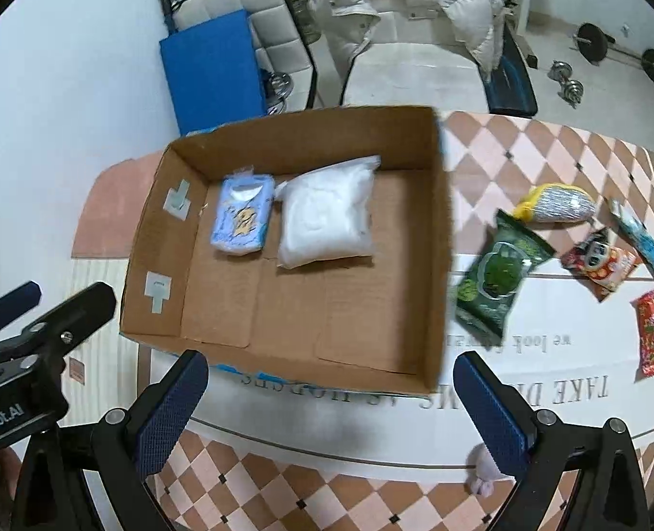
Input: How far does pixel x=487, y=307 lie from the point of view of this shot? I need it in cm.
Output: approx. 26.5 centimeters
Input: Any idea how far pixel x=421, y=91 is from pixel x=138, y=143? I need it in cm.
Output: approx. 82.1 centimeters
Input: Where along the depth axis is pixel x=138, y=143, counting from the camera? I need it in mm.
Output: approx. 670 millimeters
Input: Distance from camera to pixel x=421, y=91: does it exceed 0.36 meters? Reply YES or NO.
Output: YES
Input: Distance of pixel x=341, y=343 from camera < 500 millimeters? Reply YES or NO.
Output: YES
